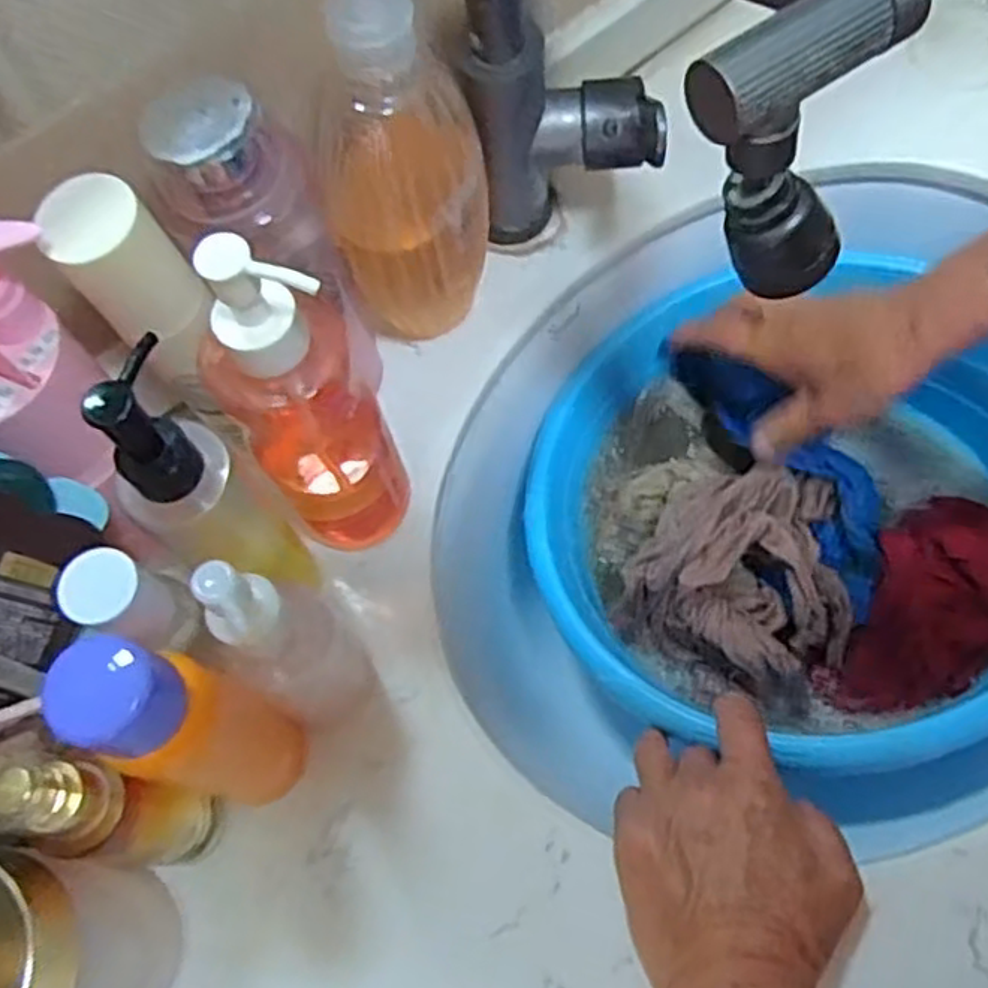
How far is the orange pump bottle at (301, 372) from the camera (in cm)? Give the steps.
Opposite edges: (201, 240), (395, 532)
Real size ≈ 14.8 cm
Apparent size = √((395 - 201)² + (532 - 240)²) = 351 px
Focal length ≈ 920 px
Depth = focal length · real size / apparent size = 920 · 14.8 / 351 = 38.8 cm
